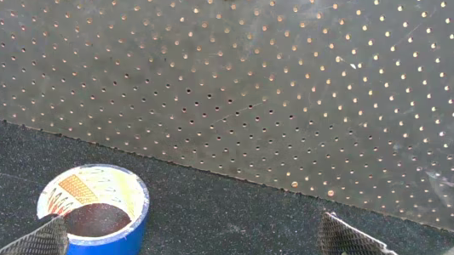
the tape roll at column 118, row 237 horizontal side vs hand - Left
Gripper-view vertical move to the tape roll at column 118, row 237 - Down
the tape roll at column 118, row 237 approach depth from the gripper tips - 7 cm
